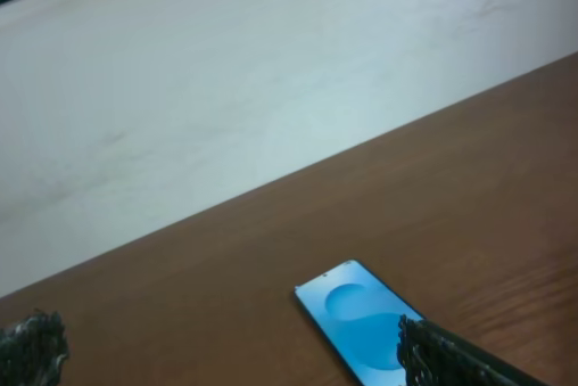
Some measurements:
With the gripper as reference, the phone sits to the right.
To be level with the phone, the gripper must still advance 19 centimetres.
